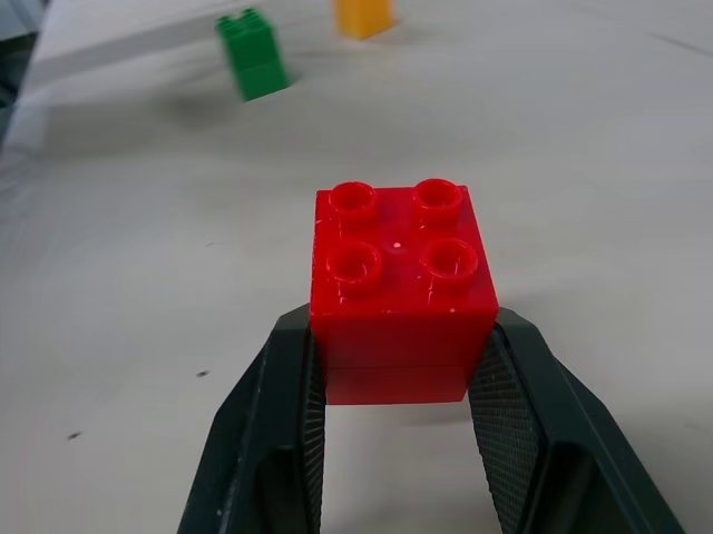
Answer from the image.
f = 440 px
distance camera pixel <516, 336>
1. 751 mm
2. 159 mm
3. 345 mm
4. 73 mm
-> 4
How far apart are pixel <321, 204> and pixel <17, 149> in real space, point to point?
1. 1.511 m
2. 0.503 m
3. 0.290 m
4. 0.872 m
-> 3
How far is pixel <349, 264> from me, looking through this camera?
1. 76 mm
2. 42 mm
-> 1
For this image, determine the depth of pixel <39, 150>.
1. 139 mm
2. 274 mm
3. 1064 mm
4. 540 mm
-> 2
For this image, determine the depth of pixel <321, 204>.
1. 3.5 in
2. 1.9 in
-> 1
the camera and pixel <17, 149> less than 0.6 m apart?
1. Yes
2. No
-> 1
